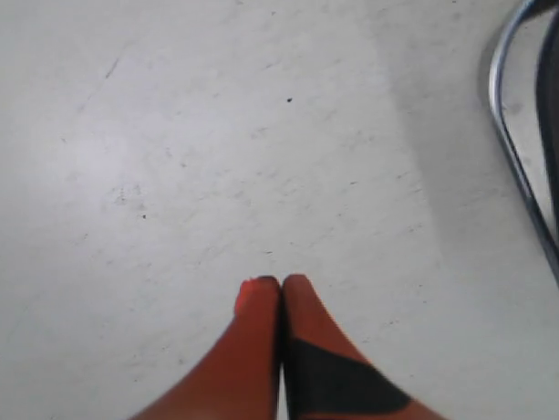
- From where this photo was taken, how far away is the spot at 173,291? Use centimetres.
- 25.7 centimetres
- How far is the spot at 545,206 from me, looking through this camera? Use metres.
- 0.207 metres
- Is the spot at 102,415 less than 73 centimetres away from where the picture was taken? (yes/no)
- yes
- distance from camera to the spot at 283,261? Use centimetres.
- 24.0 centimetres
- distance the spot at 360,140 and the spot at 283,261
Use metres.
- 0.076 metres
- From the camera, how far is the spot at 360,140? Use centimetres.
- 21.4 centimetres
